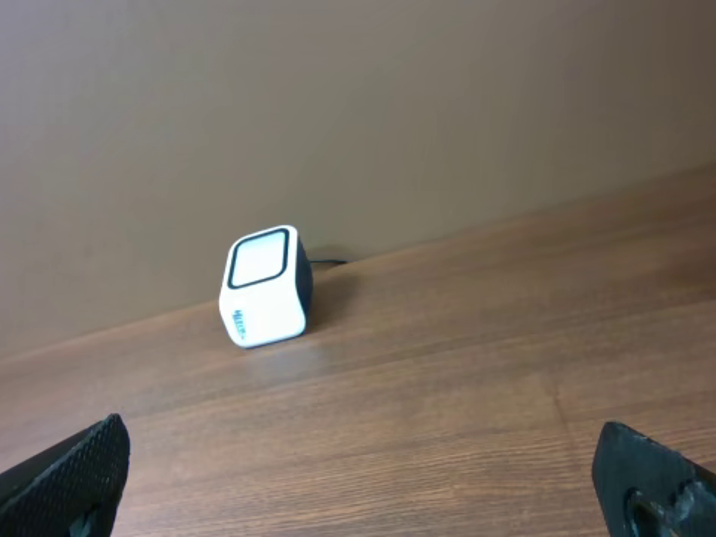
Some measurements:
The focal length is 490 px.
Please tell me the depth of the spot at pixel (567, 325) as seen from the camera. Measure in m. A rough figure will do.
0.40
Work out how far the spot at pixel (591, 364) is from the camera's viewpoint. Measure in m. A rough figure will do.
0.35
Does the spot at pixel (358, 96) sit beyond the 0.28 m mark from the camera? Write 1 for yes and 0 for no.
1
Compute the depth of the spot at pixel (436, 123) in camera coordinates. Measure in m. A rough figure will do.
0.57
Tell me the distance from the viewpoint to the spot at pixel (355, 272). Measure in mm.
620
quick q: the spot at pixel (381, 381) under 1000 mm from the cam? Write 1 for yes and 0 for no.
1
